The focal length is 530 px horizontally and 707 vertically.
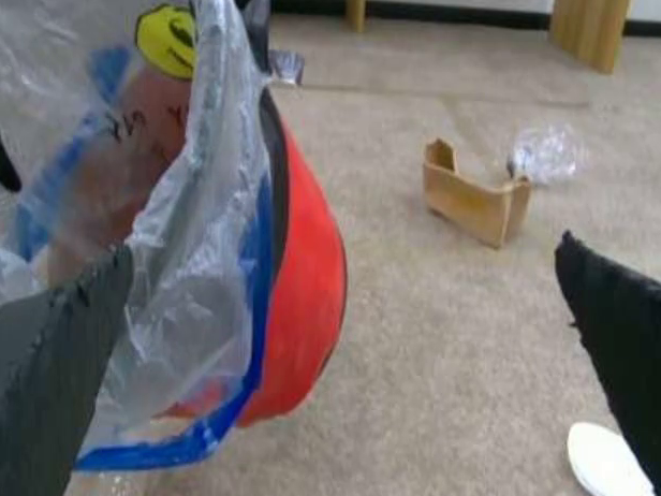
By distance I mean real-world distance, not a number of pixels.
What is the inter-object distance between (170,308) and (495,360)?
1.490 feet

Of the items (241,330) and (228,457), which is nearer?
(241,330)

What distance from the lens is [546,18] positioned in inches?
78.25

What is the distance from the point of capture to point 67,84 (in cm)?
32.8

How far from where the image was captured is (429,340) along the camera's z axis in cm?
60.4

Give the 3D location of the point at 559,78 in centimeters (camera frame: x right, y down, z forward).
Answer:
(64.5, -35.8, 151.3)

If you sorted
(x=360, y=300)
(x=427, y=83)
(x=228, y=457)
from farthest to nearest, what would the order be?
(x=427, y=83) → (x=360, y=300) → (x=228, y=457)

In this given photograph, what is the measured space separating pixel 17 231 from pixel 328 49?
130.5 centimetres

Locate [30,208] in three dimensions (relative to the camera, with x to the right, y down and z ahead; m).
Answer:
(-0.198, -0.020, 0.335)

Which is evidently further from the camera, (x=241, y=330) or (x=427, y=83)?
(x=427, y=83)

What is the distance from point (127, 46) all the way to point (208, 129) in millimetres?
147

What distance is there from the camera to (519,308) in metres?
0.666

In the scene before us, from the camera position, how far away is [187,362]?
0.226m

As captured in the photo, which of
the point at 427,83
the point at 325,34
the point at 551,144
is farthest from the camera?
the point at 325,34

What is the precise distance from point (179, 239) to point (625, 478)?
0.448m

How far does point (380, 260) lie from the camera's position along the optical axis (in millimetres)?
724

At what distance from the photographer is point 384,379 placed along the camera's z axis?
0.552 m

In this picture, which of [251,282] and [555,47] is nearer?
[251,282]

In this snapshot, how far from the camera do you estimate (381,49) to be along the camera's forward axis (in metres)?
1.595

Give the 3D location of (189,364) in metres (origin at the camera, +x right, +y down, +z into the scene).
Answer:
(-0.062, 0.038, 0.226)

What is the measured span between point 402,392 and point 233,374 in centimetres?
32.6

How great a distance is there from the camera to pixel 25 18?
12.18 inches
